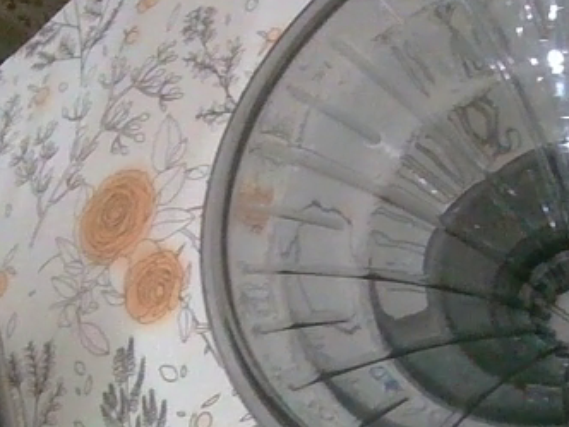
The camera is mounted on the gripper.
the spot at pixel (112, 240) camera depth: 26 cm
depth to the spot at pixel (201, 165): 26 cm
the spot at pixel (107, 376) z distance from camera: 24 cm
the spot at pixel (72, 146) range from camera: 30 cm
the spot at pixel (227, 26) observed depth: 28 cm
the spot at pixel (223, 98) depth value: 26 cm
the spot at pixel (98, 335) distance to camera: 25 cm
